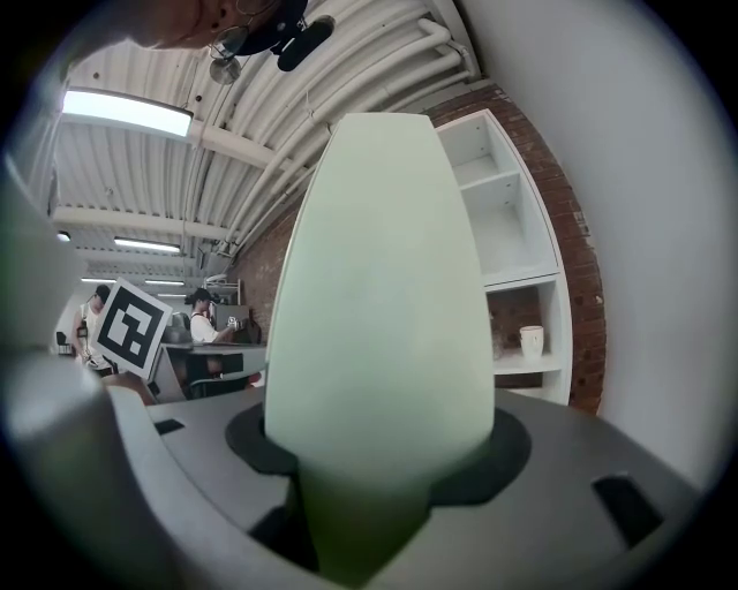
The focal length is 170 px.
> Which is farther away in this picture, the spot at column 514, row 275 or the spot at column 496, row 154?
The spot at column 496, row 154
> Say whether the spot at column 520, row 248 sits closer to the lens than the spot at column 531, row 244 does.
Nope
> From the camera's viewpoint, is the spot at column 407, row 195 closer in than the spot at column 275, row 219?
Yep
> Find the distance between the spot at column 234, row 252 and the camera.
Approximately 260.5 cm
